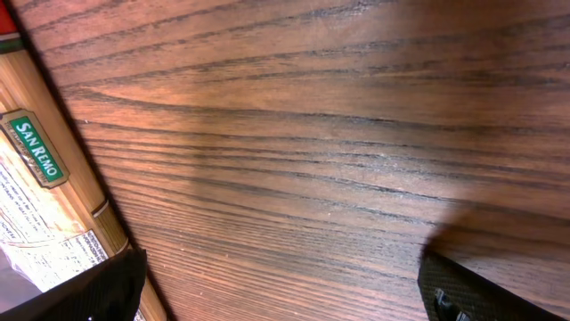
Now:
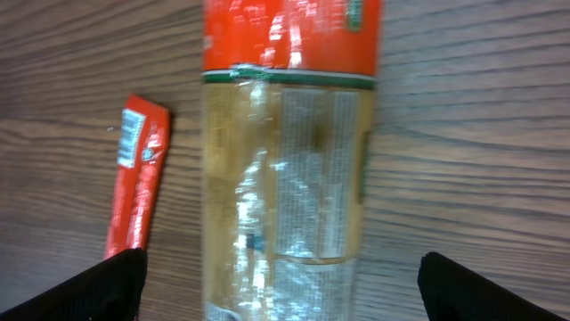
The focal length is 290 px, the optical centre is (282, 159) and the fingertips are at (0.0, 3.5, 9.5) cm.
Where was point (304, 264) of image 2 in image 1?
[20, 247]
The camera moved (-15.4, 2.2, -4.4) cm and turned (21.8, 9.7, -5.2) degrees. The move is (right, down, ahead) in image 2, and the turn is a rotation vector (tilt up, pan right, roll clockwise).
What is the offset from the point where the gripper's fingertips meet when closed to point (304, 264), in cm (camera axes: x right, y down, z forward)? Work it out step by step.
In image 1: (20, 247)
Lens distortion: small
With the camera's turn undone = (20, 247) rotated by (-21.8, -9.7, 5.2) degrees = (-190, 391)
Shift in x = -190 − 304 = -494 px
Pixels from centre = -190 − 282 = -472 px
Depth = (focal length × move right − pixels from centre × move ahead) / shift = (290 × (-15.4) − (-472) × (-4.4)) / (-494) = (-4466 − 2076.8) / (-494) = -6542.8 / (-494) = 13.2 cm
Right of the camera = (x − centre x) × depth / focal length = (304 − 282) × 13.2 / 290 = 1.0 cm
Down from the camera = (y − centre y) × depth / focal length = (264 − 159) × 13.2 / 290 = 4.8 cm
From the fingertips = (right, down, depth) − fingertips = (1.0, 4.8, 13.2) − (0.0, 3.5, 9.5) = (1.0, 1.3, 3.7) cm
Is that point where the fingertips would close? no
